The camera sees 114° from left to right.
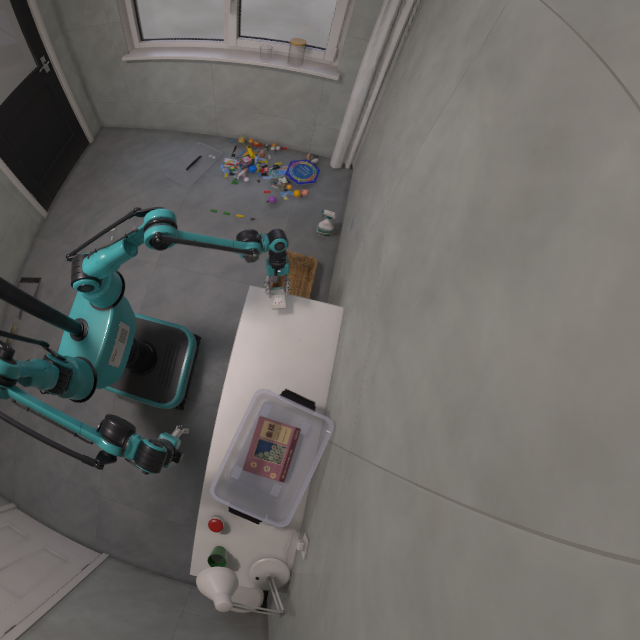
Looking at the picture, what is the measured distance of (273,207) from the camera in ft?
7.29

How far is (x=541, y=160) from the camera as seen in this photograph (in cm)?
28.4

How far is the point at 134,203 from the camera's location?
205.6 centimetres

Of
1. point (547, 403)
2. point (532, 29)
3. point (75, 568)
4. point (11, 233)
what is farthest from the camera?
point (11, 233)

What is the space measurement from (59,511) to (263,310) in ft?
6.67

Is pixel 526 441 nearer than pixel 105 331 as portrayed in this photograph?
Yes

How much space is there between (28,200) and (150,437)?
2.03 m

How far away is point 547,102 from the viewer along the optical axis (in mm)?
264

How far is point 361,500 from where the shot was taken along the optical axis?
614 mm

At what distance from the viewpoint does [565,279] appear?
240 millimetres

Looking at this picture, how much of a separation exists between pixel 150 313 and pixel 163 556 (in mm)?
1588

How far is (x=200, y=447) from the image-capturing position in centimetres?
172.8

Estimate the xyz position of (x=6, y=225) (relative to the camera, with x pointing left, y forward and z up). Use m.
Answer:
(2.282, 1.479, 0.688)

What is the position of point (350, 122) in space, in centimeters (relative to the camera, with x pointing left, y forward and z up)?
(-20.6, 189.3, 133.5)

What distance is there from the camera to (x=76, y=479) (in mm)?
1499

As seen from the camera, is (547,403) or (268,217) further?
(268,217)

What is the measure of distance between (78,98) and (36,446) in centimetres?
274.1

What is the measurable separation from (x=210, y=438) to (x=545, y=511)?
185.6cm

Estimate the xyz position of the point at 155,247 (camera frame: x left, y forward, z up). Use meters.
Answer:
(0.456, 0.799, 0.201)

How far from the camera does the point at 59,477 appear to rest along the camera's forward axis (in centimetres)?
147.0

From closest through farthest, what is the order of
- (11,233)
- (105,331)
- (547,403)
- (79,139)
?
(547,403), (105,331), (11,233), (79,139)

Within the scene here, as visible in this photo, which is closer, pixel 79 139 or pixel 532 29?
pixel 532 29

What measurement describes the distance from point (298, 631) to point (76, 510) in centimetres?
172.1
